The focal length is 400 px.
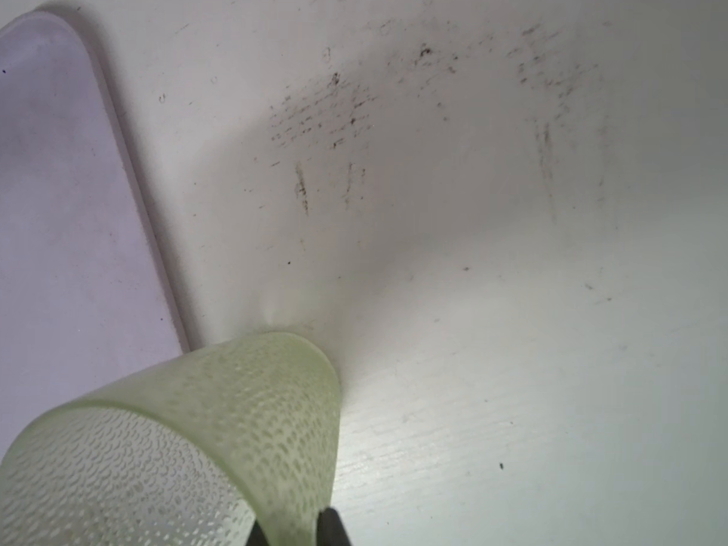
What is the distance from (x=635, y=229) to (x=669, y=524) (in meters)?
0.11

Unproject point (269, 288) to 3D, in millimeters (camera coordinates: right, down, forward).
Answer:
(-45, 7, 183)

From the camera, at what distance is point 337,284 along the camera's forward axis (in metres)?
0.18

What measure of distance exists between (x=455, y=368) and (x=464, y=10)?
132 mm

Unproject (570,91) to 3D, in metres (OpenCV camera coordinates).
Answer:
(0.073, -0.061, 0.166)

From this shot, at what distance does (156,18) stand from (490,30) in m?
0.14

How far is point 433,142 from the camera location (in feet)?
0.56

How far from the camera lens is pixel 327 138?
176 millimetres

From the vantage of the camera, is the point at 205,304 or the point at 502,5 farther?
the point at 205,304

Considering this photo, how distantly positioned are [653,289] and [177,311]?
19.6 centimetres

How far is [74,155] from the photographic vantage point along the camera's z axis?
18.6cm

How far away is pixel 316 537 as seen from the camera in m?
0.09

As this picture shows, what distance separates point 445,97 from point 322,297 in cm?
9.1

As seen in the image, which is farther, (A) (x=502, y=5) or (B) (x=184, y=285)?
(B) (x=184, y=285)

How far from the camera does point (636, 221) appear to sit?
0.547 feet

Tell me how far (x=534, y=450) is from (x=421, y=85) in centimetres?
14.7

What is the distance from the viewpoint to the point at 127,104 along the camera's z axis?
183mm

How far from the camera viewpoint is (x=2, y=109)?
0.620 ft

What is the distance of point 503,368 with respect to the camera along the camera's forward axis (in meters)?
0.18

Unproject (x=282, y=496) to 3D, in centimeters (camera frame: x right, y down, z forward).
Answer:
(-1.7, 4.4, 8.1)
